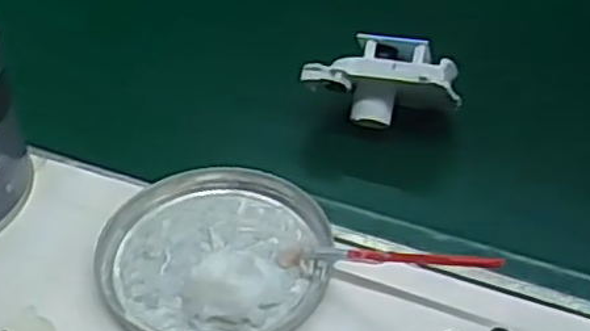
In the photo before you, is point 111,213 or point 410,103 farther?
point 410,103

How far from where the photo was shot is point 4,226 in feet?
1.61

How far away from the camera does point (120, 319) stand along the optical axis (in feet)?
1.45

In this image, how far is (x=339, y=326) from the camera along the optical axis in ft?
1.43

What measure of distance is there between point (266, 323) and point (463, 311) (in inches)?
4.07

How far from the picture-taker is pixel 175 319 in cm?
44.1

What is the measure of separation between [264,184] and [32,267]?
143 millimetres

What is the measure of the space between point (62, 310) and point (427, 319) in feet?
0.64

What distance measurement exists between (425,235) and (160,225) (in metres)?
0.16

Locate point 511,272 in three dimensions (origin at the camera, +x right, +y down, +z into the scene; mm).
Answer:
(123, 60, 472)

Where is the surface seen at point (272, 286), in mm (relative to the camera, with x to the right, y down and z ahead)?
(-12, 65, 448)

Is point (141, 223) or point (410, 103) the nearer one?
point (141, 223)

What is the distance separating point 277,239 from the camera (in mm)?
483

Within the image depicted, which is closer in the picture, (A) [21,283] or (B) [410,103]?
(A) [21,283]

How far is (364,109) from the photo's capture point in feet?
1.79

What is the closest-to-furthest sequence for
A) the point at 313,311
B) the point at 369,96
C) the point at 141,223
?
the point at 313,311 → the point at 141,223 → the point at 369,96

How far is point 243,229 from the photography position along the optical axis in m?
0.49

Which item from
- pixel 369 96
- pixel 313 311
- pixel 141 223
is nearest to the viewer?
pixel 313 311

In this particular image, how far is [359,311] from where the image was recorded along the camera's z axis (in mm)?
442

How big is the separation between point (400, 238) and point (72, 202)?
0.646 feet

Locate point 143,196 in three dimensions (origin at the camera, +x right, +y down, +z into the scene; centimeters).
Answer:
(-9.0, 1.8, 49.6)

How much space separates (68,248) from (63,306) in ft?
0.12

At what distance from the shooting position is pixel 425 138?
0.58 metres
